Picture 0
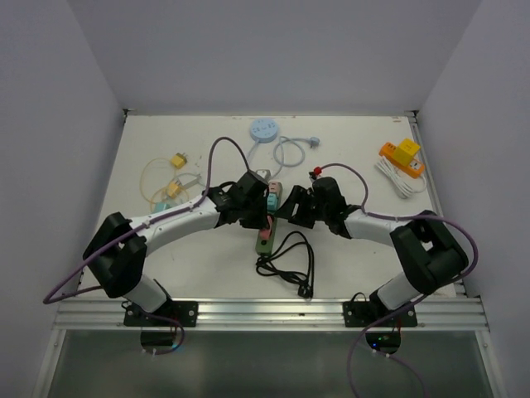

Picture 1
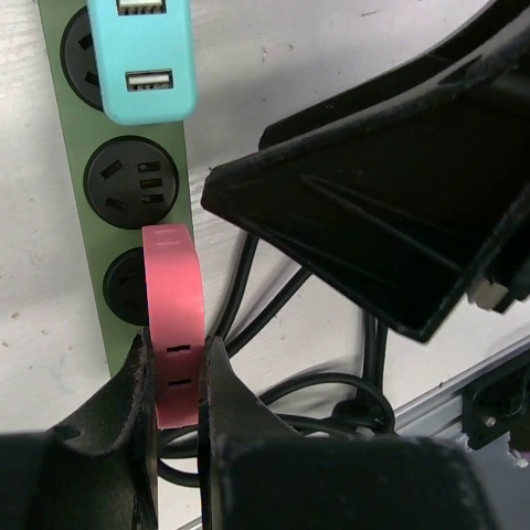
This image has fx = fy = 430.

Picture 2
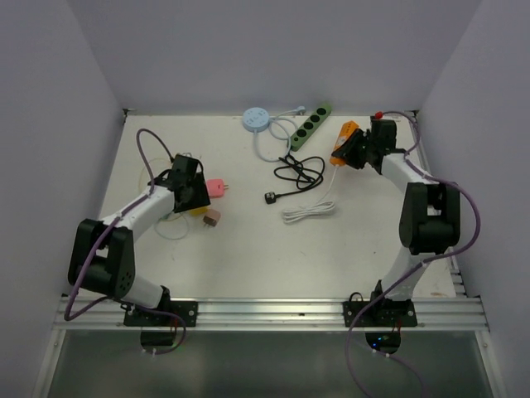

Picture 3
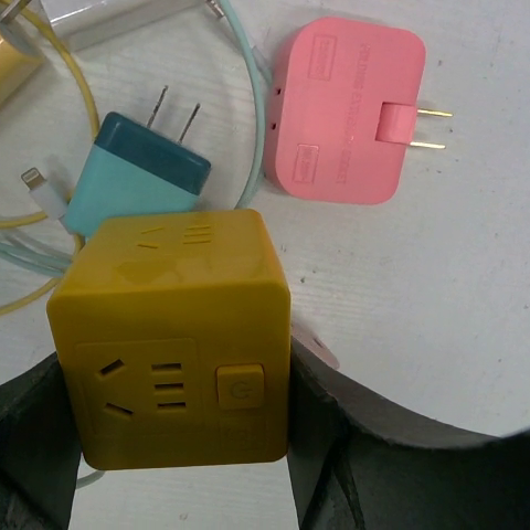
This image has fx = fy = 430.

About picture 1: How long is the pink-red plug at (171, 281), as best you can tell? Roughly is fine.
3 inches

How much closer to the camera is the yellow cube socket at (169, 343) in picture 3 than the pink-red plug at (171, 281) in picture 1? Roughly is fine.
1 inch

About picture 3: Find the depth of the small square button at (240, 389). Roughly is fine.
4 inches

